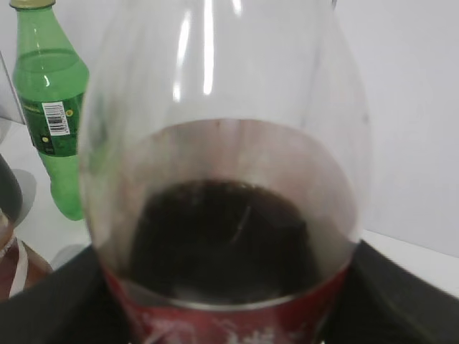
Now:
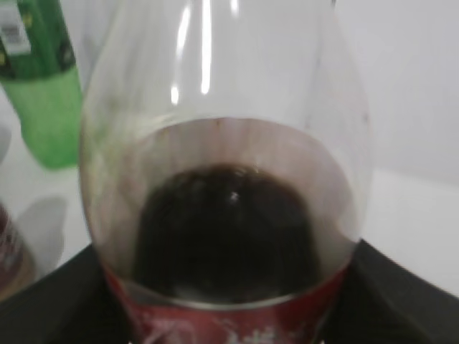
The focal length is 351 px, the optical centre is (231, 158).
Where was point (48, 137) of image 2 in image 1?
[74, 192]
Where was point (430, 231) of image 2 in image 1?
hidden
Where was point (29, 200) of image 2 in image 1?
[59, 247]
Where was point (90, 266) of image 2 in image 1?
on the gripper
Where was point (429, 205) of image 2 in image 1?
hidden
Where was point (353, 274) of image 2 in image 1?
on the gripper
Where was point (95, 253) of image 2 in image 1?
on the gripper
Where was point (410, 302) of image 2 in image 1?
on the gripper
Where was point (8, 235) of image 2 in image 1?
hidden
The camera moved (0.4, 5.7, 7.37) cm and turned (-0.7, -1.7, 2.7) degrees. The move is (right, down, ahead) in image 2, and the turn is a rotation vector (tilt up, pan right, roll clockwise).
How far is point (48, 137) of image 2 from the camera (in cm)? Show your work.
Match in image 1: (74, 192)
Lens distortion: small
With the camera's turn undone = (74, 192) rotated by (0.7, 1.7, -2.7) degrees = (88, 194)
Parallax in y = 194 − 137 = 57 px
Pixels from centre = 194 − 158 = 36 px
Depth = (focal length × move down − pixels from centre × move ahead) / parallax = (351 × 5.7 − 36 × 7.37) / 57 = (2000.7 − 265.32) / 57 = 1735.38 / 57 = 30.4 cm
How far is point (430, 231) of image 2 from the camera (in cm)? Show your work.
Match in image 1: hidden, so can't triangulate
Depth by eye ≈ 25.2 cm
